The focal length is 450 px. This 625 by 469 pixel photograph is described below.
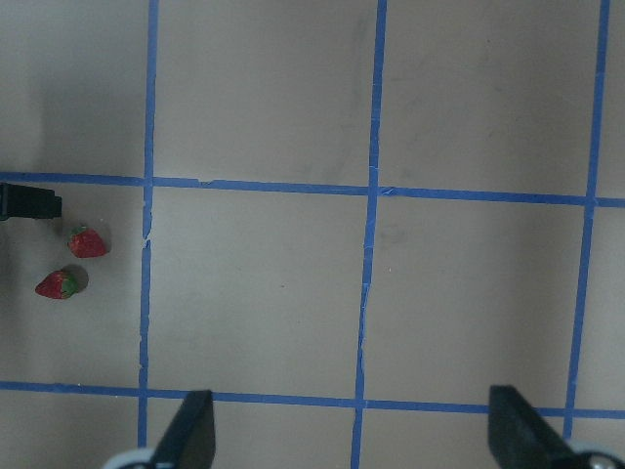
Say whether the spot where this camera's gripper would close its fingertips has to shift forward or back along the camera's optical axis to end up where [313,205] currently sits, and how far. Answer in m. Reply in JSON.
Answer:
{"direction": "forward", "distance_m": 0.330}

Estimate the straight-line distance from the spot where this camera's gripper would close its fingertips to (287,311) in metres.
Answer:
0.34

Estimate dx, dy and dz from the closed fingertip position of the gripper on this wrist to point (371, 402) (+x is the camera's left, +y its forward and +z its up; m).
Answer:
(-0.052, 0.345, -0.127)

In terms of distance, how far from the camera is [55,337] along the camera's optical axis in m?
0.50

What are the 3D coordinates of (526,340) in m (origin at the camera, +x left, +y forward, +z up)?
(-0.235, 0.500, -0.115)

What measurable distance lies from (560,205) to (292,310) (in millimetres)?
311

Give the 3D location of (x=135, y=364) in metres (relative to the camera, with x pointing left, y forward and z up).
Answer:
(0.198, 0.503, -0.143)

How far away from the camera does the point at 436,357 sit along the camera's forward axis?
502 millimetres

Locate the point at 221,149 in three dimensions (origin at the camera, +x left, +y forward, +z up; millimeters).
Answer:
(99, 486, 94)

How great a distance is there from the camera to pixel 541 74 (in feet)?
1.57

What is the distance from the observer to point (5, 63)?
48.1 centimetres

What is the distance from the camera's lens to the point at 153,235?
1.619 ft

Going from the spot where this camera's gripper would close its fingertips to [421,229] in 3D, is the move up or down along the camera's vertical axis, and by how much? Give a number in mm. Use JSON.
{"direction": "up", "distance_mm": 66}

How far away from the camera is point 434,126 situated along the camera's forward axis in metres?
0.48

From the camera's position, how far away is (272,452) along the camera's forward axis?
511mm

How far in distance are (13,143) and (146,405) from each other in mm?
321

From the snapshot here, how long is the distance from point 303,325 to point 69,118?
1.103ft

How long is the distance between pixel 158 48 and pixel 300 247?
0.26m

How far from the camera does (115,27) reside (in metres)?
0.48

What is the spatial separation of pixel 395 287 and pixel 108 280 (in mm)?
314

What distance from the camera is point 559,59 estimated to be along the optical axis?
47.8 centimetres

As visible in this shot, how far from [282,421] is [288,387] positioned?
0.04 metres
